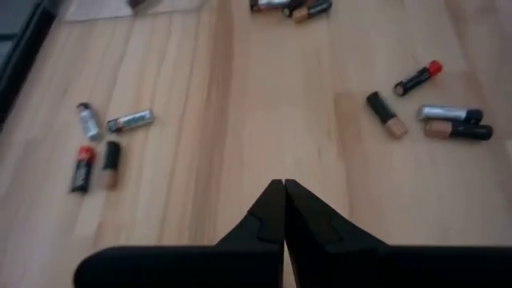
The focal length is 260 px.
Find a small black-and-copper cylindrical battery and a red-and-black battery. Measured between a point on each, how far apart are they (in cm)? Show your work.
Small black-and-copper cylindrical battery: at (395, 127), depth ≈ 23.1 cm
Red-and-black battery: at (86, 159), depth ≈ 25.8 cm
Offset in the image plane ≈ 29.8 cm
Depth offset = 25.8 - 23.1 = 2.7 cm
Straight-line distance = √(offset in the image plane² + depth offset²) = √(29.8² + 2.7²) = 29.9 cm
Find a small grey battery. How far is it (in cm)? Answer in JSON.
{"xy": [90, 124], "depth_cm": 27.6}
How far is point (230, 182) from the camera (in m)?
0.242
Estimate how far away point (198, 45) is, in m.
0.318
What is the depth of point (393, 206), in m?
0.216
